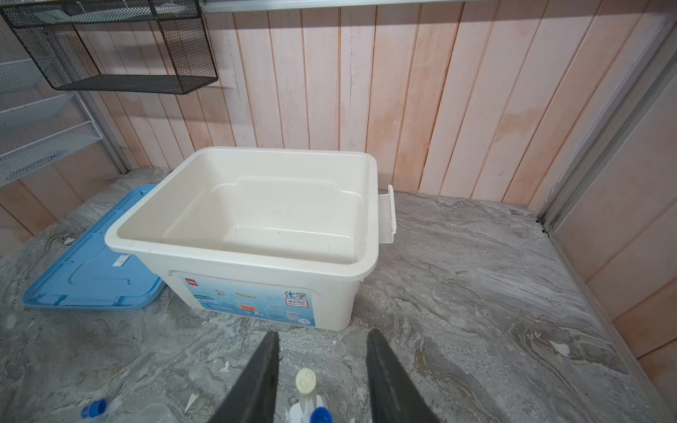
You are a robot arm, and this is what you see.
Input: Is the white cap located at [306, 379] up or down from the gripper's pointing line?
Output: down
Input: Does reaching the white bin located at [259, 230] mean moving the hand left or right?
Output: left
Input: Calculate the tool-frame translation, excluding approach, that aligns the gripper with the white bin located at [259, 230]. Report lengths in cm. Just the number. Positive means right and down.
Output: -13.0, 18.6
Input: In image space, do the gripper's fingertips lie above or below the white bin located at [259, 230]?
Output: below
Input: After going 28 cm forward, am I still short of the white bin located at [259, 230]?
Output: yes
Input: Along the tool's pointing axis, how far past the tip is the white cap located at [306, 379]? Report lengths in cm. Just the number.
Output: 4.0
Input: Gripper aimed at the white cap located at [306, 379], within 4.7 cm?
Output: no
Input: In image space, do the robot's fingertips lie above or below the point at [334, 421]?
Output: above
